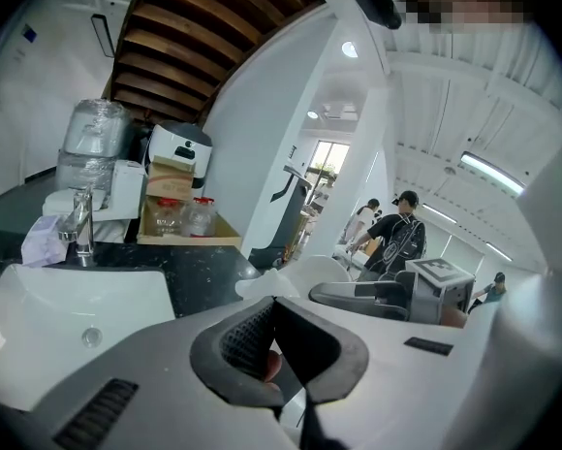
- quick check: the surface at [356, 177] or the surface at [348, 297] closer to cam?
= surface at [348, 297]
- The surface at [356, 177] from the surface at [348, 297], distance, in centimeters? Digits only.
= 146.7
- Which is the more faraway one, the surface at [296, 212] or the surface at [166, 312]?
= surface at [296, 212]
